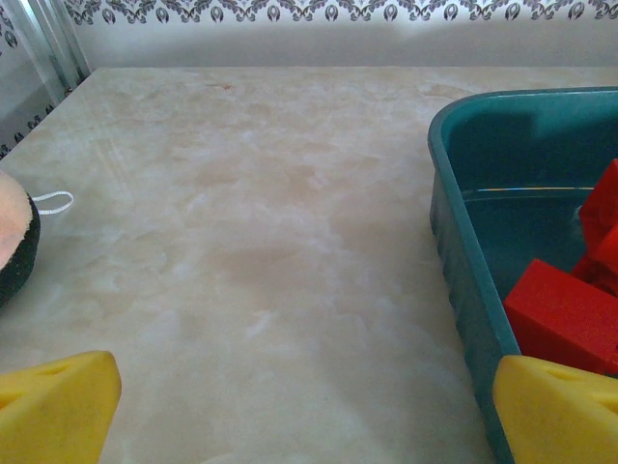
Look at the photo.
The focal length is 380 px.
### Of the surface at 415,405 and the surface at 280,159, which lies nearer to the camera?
The surface at 415,405

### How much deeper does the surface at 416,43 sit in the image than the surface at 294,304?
Approximately 203 millimeters

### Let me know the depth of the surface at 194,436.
Approximately 154 millimeters

